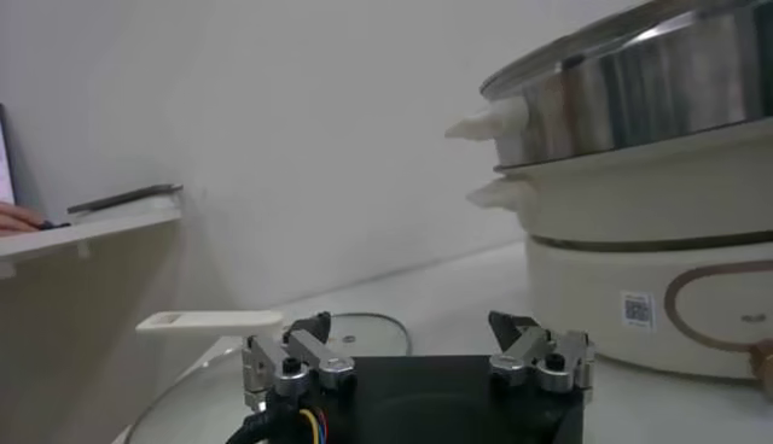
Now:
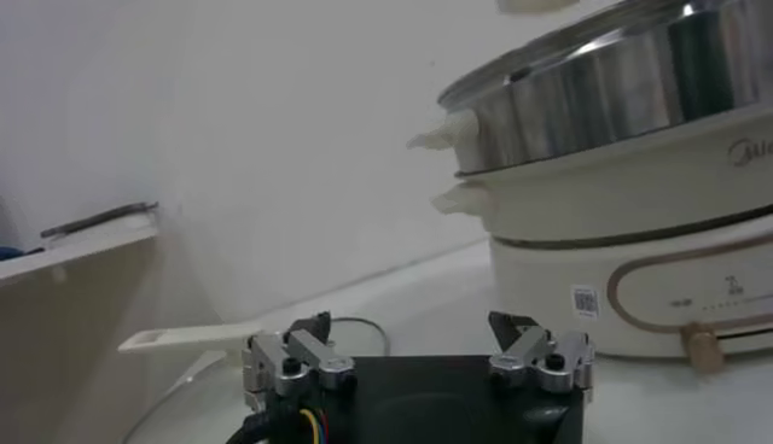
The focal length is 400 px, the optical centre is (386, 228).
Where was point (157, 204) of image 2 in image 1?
[182, 187]
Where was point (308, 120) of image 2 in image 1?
[338, 109]
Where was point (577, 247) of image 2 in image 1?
[632, 250]
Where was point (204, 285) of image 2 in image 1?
[223, 271]
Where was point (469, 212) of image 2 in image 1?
[508, 208]
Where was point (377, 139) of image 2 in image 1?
[406, 133]
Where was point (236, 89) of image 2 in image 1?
[267, 75]
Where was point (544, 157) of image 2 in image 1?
[597, 150]
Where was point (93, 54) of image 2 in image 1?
[129, 34]
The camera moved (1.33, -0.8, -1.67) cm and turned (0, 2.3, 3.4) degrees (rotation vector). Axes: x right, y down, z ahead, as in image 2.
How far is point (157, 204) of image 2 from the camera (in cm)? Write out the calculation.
Match in image 1: (182, 187)
Lens distortion: small
Without the rotation = (182, 187) rotated by (0, -2.3, -3.4) degrees = (159, 199)
Disparity in y = 199 − 204 = -5 px, too small to triangulate
Depth by eye ≈ 68.8 cm
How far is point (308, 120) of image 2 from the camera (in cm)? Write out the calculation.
Match in image 1: (338, 109)
Lens distortion: small
Without the rotation = (338, 109) rotated by (0, -2.3, -3.4) degrees = (315, 112)
Disparity in y = 112 − 120 = -8 px, too small to triangulate
Depth by eye ≈ 67.5 cm
